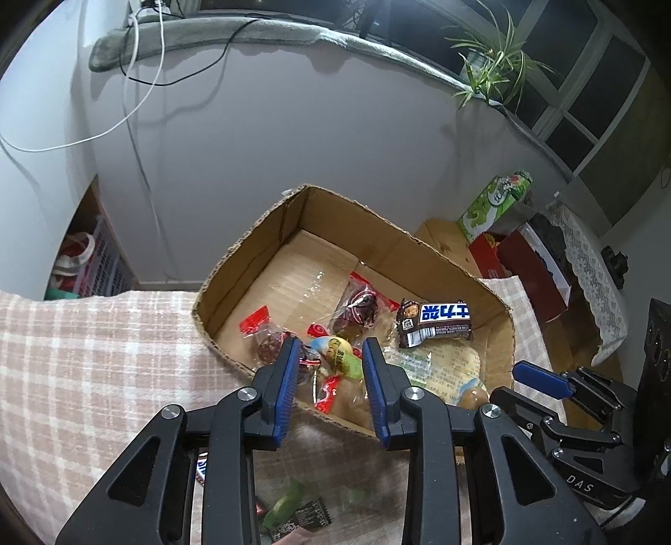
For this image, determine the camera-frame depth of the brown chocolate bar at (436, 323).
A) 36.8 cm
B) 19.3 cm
B
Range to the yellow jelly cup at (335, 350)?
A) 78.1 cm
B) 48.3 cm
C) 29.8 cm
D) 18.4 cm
D
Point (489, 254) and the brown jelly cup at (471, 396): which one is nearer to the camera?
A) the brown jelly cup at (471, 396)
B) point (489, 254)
A
